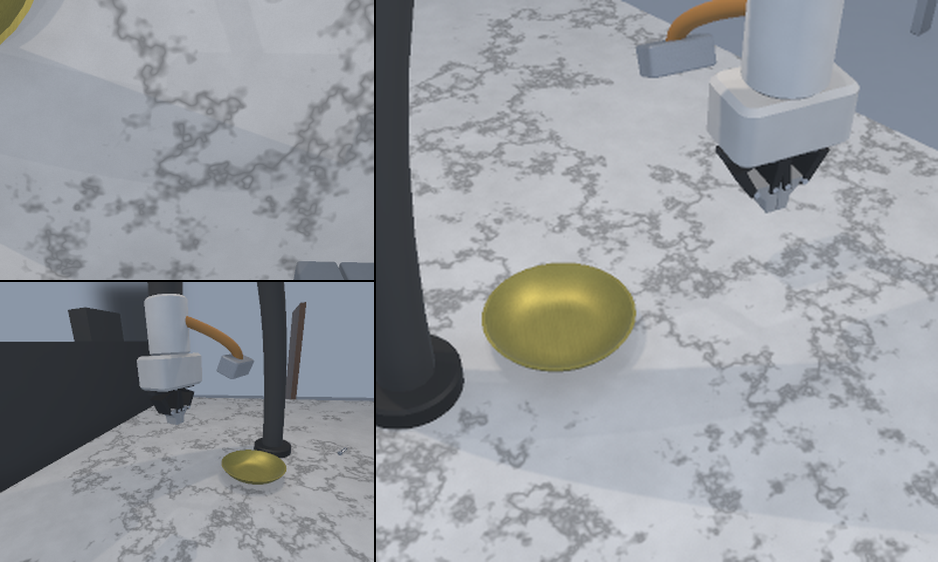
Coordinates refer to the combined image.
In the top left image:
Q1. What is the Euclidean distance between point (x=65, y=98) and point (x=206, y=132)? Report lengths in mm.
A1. 81 millimeters.

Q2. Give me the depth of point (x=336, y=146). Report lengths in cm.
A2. 26.7 centimeters.

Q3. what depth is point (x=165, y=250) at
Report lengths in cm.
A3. 29.6 centimeters.

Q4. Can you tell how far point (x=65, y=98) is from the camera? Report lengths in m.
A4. 0.241 meters.

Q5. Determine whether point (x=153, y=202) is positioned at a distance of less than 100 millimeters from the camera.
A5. No.

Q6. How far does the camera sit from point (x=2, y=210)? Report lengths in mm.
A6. 273 millimeters.

